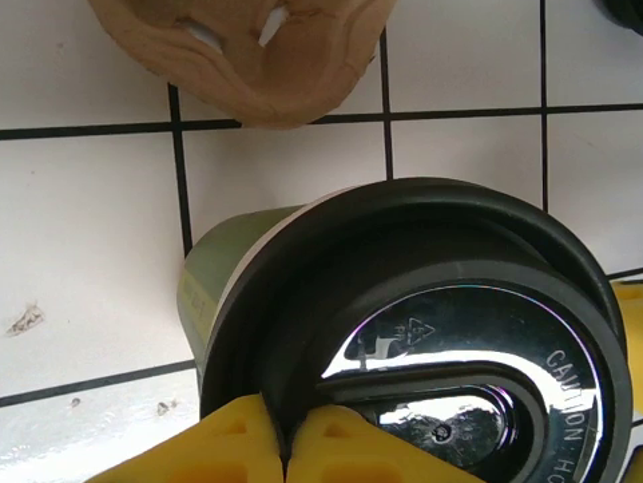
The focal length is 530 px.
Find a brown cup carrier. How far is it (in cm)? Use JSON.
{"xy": [264, 26], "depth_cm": 21.9}
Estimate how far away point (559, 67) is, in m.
0.285
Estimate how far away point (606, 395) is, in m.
0.095
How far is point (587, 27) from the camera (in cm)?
29.0
